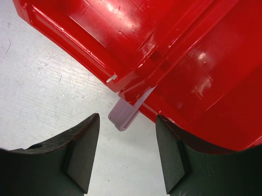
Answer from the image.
<question>Does reaching the red bin at (184, 49) mean moving the hand left or right?</question>
<answer>right</answer>
<question>The toothbrush at (123, 116) sideways from the fingers: how far in metres?</question>
<answer>left by 0.004</answer>
<question>Looking down the gripper's axis, how far ahead of the tips is the red bin at (184, 49) in metres?</question>
<answer>0.015</answer>
